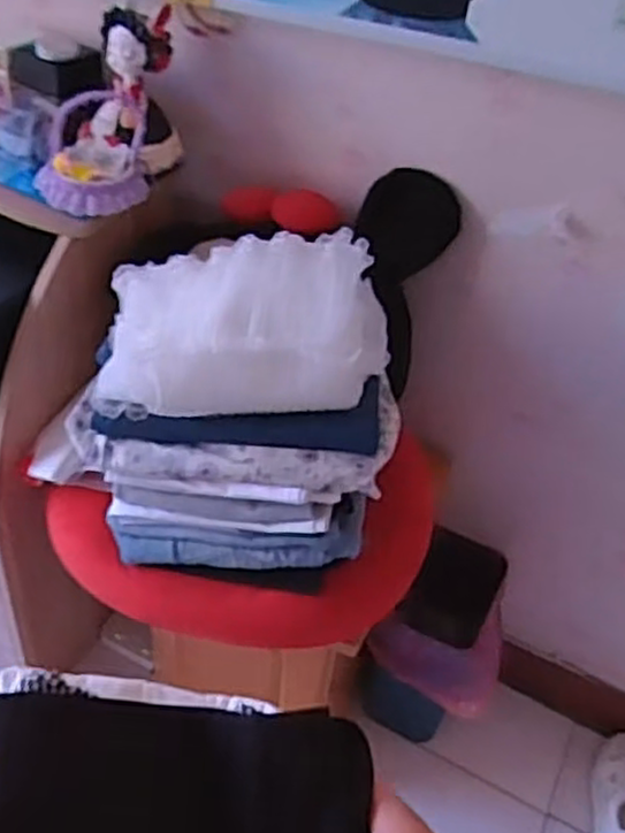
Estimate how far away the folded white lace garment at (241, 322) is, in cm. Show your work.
Edges: (110, 334), (386, 317)
Physical size ~ 32.0 cm
Apparent size = sqrt((386 - 110)**2 + (334 - 317)**2) = 277 px
Focal length ~ 840 px
Distance = focal length * physical size / apparent size = 840 * 32.0 / 277 = 97.0 cm
